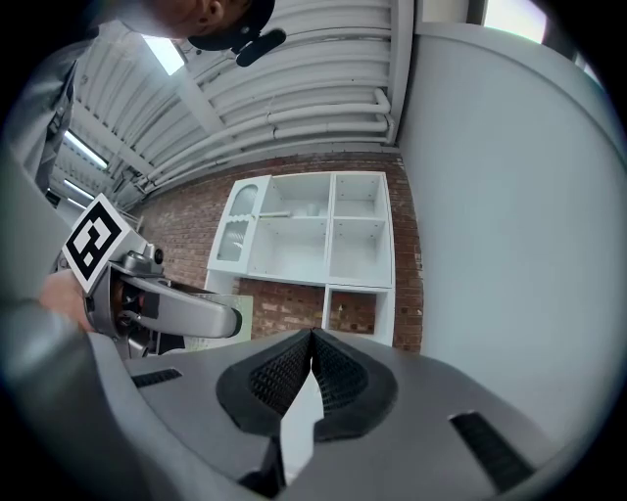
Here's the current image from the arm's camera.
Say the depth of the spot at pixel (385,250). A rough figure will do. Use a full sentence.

The spot at pixel (385,250) has a depth from the camera of 0.66 m.

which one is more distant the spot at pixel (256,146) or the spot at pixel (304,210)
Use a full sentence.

Between the spot at pixel (256,146) and the spot at pixel (304,210), the greater distance from the camera belongs to the spot at pixel (256,146).

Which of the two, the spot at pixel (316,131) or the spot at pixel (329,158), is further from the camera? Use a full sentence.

Of the spot at pixel (316,131) and the spot at pixel (329,158), the one sitting further away is the spot at pixel (329,158).

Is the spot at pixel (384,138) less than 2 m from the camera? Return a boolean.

True

